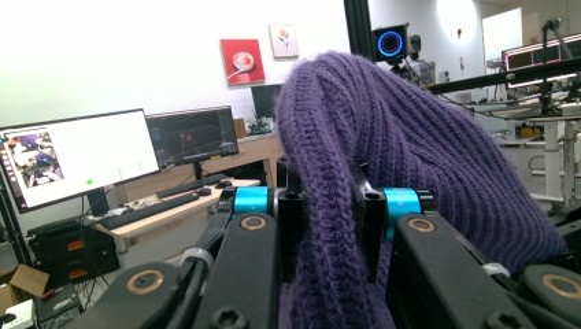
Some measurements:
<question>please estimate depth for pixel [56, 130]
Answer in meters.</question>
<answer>1.298</answer>
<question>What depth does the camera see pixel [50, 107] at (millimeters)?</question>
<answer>2354</answer>
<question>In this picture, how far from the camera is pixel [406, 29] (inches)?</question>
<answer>44.3</answer>
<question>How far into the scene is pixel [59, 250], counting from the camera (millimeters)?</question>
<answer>2185</answer>
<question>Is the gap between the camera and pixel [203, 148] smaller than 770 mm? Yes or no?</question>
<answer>no</answer>
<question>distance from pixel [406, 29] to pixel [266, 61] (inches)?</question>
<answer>101.2</answer>
